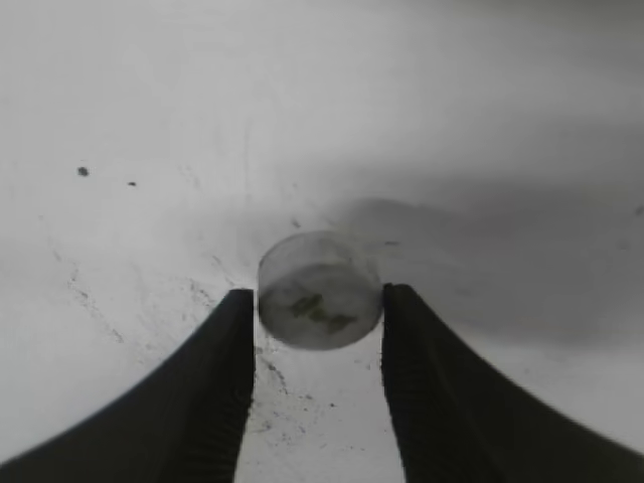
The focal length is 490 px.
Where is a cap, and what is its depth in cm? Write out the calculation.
Location: (321, 292)
Edges: (258, 290), (381, 290)
Apparent span = 381 - 258 = 123 px
True span ~ 2.9 cm
Distance = focal length * true span / apparent span = 490 * 2.9 / 123 = 11.6 cm
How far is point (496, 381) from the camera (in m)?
0.079
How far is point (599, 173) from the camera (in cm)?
11.8
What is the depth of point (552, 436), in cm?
6.4
